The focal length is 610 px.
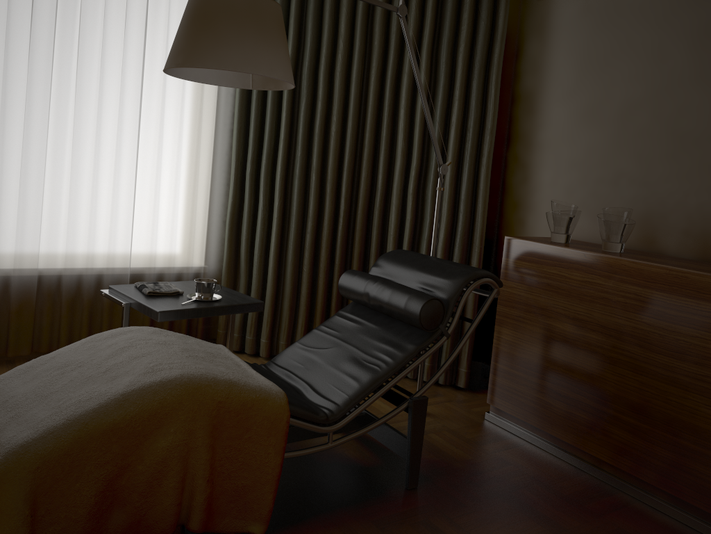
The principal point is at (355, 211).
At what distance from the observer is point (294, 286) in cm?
353

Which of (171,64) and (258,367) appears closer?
(171,64)

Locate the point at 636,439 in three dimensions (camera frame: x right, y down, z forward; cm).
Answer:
(107, 86, 233)

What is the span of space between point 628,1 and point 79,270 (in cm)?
309

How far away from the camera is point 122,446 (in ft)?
5.37

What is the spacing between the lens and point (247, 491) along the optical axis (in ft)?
6.05

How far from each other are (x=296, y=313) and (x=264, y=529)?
1.78 m

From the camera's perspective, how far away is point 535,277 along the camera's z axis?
275 centimetres

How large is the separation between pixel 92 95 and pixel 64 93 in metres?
0.14

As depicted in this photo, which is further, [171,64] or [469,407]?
[469,407]

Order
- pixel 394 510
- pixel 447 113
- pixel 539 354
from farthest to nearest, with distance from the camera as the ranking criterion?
pixel 447 113, pixel 539 354, pixel 394 510

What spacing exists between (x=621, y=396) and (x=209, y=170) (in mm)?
2470

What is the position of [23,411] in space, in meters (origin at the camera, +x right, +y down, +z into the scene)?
(-0.91, 0.55, 1.69)

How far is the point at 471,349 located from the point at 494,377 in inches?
16.1

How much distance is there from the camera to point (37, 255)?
3.14 metres

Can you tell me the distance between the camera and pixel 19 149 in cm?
307

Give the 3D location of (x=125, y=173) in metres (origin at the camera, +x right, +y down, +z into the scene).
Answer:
(-1.26, -0.21, 3.35)

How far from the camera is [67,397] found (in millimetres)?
1709

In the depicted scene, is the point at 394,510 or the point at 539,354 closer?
the point at 394,510

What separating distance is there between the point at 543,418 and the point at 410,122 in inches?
65.8

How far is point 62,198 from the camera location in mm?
3201

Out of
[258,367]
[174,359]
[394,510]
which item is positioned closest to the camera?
[174,359]

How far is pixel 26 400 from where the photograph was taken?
5.73ft
